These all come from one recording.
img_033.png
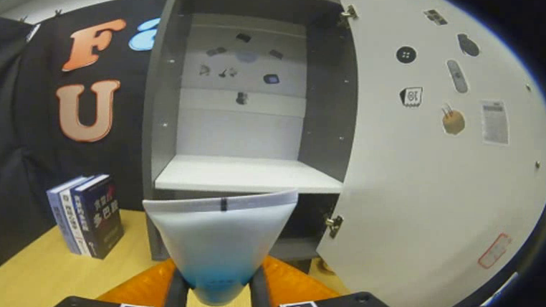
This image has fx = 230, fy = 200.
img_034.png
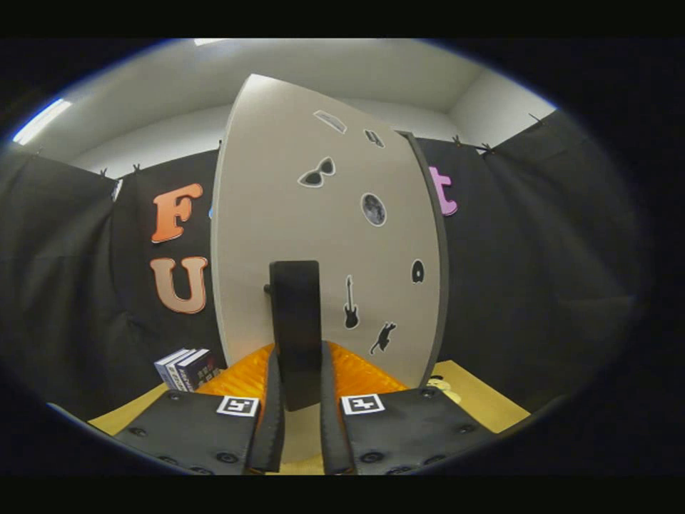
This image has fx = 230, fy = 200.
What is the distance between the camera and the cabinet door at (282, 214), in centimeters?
17.7 centimetres.
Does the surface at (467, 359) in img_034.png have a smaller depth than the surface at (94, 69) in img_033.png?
No.
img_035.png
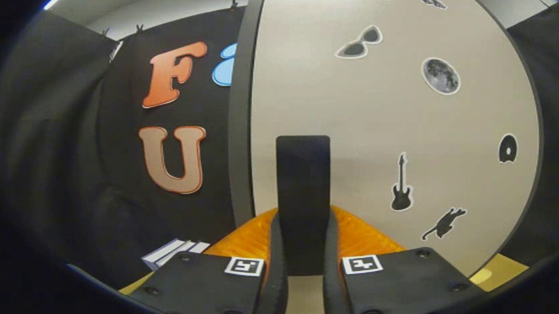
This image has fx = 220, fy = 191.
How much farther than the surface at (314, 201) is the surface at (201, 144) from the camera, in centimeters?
63.7 centimetres.
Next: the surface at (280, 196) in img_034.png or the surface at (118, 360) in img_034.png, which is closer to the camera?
The surface at (280, 196) in img_034.png.
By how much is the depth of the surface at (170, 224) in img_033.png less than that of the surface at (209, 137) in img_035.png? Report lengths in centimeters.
68.4 centimetres.
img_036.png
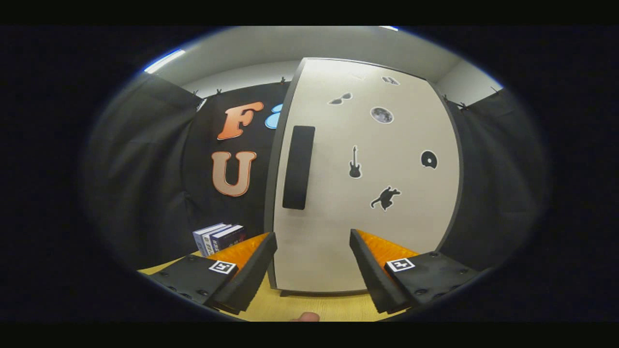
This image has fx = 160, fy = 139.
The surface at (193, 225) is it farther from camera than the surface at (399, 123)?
Yes.
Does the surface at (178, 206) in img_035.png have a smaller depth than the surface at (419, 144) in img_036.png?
No.
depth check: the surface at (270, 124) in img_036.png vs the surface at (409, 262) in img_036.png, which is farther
The surface at (270, 124) in img_036.png.
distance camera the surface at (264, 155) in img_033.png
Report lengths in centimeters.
71.8 centimetres.
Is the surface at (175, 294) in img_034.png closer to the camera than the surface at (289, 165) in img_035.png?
No.
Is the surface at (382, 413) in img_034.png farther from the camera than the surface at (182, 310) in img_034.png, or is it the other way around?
The surface at (182, 310) in img_034.png.
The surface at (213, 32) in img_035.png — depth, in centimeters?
74.7 centimetres.
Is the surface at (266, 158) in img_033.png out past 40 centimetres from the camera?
Yes.
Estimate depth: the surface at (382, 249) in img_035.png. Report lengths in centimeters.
8.8 centimetres.
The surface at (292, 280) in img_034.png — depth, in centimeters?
13.4 centimetres.
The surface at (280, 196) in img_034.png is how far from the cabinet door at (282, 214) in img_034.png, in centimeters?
1.8 centimetres.
